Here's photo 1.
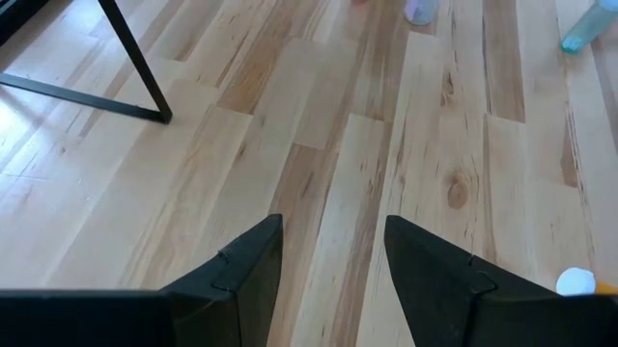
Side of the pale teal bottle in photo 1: right.
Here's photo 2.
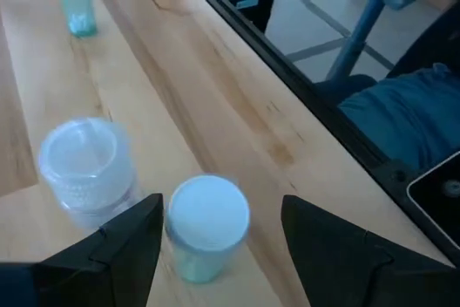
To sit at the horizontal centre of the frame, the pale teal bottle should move right.
